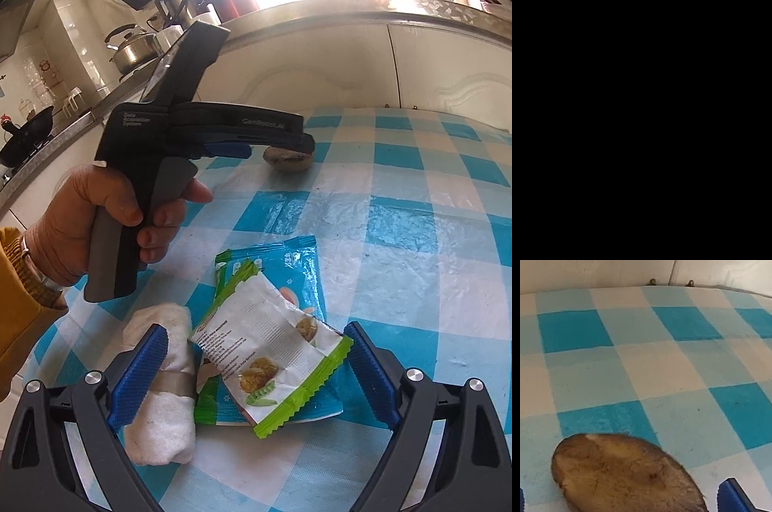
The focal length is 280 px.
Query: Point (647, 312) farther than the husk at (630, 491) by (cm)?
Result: 15.6 cm
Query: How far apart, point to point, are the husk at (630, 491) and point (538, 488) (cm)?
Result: 5.2 cm
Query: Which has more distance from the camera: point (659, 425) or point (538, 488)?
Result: Point (659, 425)
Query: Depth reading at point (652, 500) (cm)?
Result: 11.3 cm
